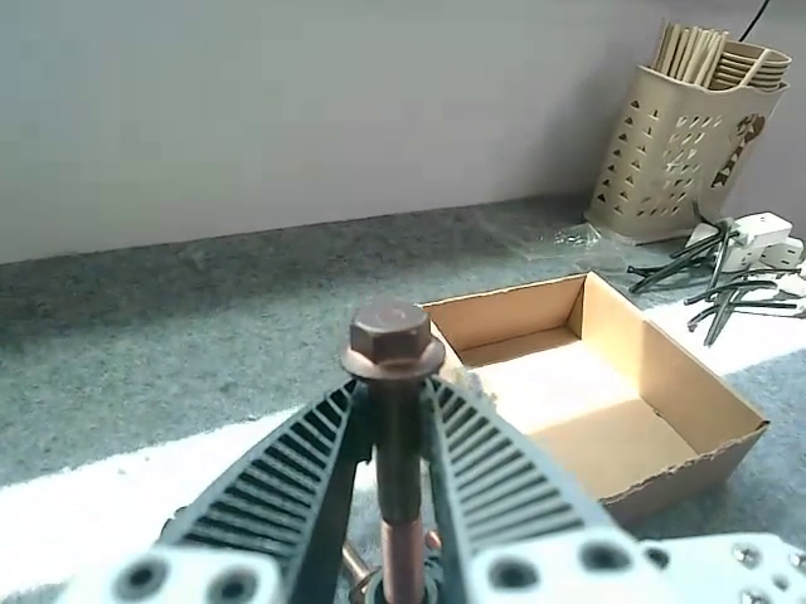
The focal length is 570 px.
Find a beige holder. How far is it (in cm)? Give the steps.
Location: (680, 140)
Endpoints: (650, 241), (708, 90)
Apparent size = √((708 - 650)² + (241 - 90)²) = 162 px
True size ≈ 17.4 cm
Distance from the camera = focal length · true size / apparent size = 570 · 17.4 / 162 = 61.2 cm
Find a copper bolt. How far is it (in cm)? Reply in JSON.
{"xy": [392, 346], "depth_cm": 10.9}
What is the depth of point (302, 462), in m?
0.102
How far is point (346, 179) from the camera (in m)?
0.583
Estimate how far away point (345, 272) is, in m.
0.518
